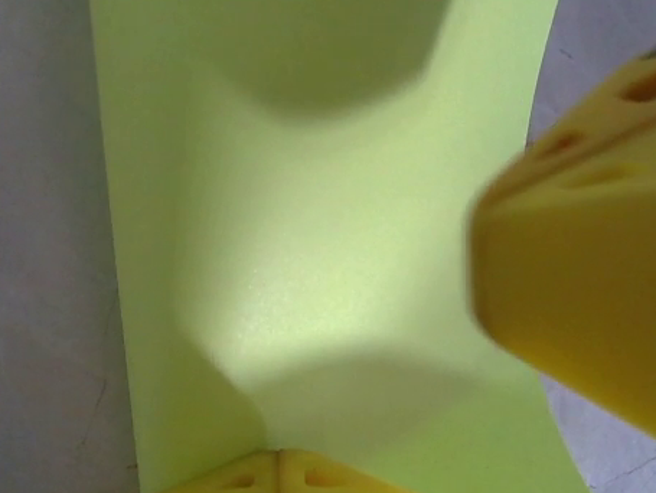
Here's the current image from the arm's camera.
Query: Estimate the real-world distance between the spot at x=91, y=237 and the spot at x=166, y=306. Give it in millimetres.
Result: They're about 16 mm apart.
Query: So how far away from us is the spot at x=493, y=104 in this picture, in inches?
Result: About 5.0 in.
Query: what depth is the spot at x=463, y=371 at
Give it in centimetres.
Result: 12.6 cm from the camera.
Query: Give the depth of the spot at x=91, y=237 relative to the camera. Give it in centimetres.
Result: That's 7.2 cm.
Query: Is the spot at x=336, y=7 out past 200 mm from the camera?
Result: nope
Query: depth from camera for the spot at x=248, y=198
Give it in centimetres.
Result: 8.9 cm from the camera.
